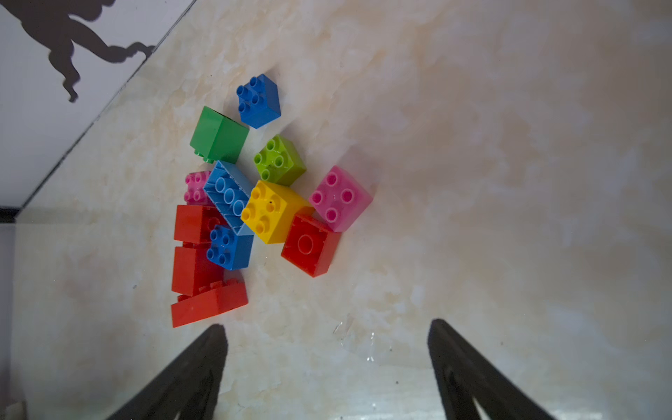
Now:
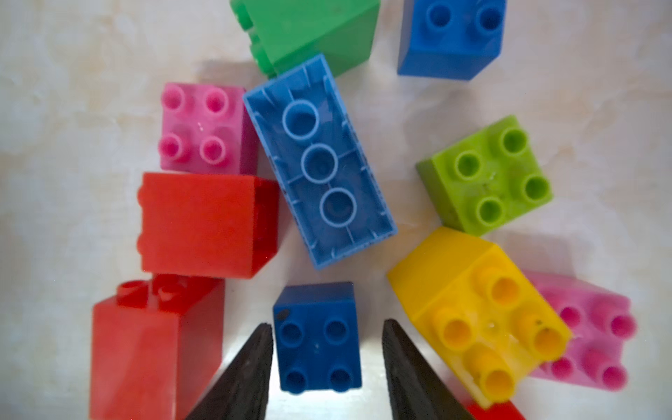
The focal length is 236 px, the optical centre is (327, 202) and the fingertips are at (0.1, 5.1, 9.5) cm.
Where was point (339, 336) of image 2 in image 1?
[226, 242]
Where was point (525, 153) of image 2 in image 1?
[274, 148]
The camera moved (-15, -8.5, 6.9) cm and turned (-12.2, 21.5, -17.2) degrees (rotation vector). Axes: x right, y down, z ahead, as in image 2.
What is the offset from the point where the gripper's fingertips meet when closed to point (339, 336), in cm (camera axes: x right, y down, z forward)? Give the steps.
In image 1: (226, 242)
Lens distortion: small
Corrected for the turn = (226, 242) rotated by (12.2, -21.5, 17.2) degrees = (93, 139)
Disparity in x = 93 − 339 = -246 px
Pixels from centre = 93 − 327 = -234 px
Depth = (focal length × move right − pixels from centre × move ahead) / disparity = (236 × (-15) − (-234) × 6.9) / (-246) = (-3540 − (-1614.6)) / (-246) = -1925.4 / (-246) = 7.8 cm
Right of the camera ≈ 0.4 cm
Down from the camera ≈ 4.2 cm
From the fingertips = (right, down, depth) − fingertips = (0.4, 4.2, 7.8) − (0.1, 5.1, 9.5) = (0.3, -0.9, -1.7) cm
If I closed now, would that point be between the fingertips? maybe
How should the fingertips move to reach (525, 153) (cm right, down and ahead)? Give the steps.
In image 1: (274, 148)
Lens distortion: small
Corrected for the turn = (274, 148) rotated by (12.2, -21.5, 17.2) degrees = (192, 44)
Disparity in x = 192 − 525 = -333 px
Pixels from centre = 192 − 327 = -135 px
Depth = (focal length × move right − pixels from centre × move ahead) / disparity = (236 × (-15) − (-135) × 6.9) / (-333) = (-3540 − (-931.5)) / (-333) = -2608.5 / (-333) = 7.8 cm
Right of the camera = (x − centre x) × depth / focal length = (525 − 327) × 7.8 / 236 = 6.5 cm
Down from the camera = (y − centre y) × depth / focal length = (153 − 202) × 7.8 / 236 = -1.6 cm
From the fingertips = (right, down, depth) − fingertips = (6.5, -1.6, 7.8) − (0.1, 5.1, 9.5) = (6.4, -6.7, -1.7) cm
If I closed now, would that point be between the fingertips? no
